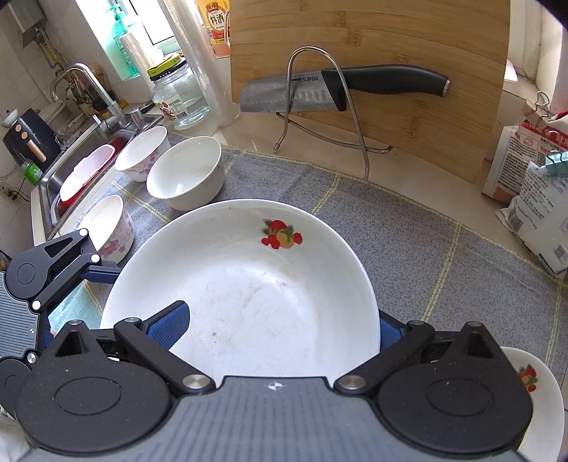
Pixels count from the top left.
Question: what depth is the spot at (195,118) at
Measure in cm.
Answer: About 48.0 cm.

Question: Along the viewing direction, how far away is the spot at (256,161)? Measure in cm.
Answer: About 34.6 cm.

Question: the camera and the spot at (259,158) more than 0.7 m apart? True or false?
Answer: False.

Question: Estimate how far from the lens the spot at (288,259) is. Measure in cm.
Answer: About 16.3 cm.

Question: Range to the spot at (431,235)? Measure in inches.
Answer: About 8.9 in.

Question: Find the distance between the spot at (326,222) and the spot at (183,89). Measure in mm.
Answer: About 388 mm.

